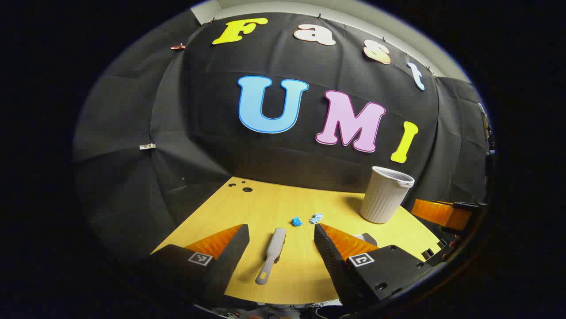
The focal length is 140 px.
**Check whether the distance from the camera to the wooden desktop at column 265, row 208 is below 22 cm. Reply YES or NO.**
NO.

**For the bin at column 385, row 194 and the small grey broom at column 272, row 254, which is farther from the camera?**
The bin, I'd say.

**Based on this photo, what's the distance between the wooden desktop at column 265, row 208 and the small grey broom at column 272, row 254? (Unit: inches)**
About 11.2 in, straight-line.

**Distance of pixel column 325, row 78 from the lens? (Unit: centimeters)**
Close to 50.9 cm.

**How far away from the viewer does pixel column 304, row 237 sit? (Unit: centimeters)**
About 40.6 cm from the camera.

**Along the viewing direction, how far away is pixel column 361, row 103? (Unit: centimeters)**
Approximately 54.8 cm.

